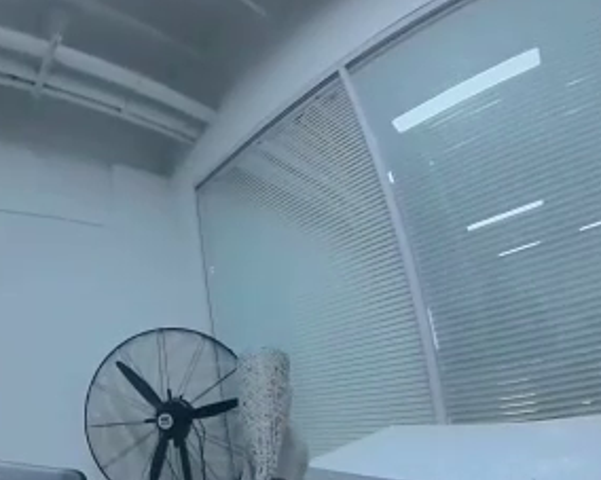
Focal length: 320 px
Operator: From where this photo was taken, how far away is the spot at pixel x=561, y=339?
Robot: 71 cm
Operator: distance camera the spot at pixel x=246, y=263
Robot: 154 cm
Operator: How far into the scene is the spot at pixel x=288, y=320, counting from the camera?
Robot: 131 cm
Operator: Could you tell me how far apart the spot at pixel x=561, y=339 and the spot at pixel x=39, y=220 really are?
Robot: 210 cm
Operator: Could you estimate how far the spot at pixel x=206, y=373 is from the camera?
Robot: 117 cm
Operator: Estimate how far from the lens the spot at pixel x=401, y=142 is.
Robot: 116 cm
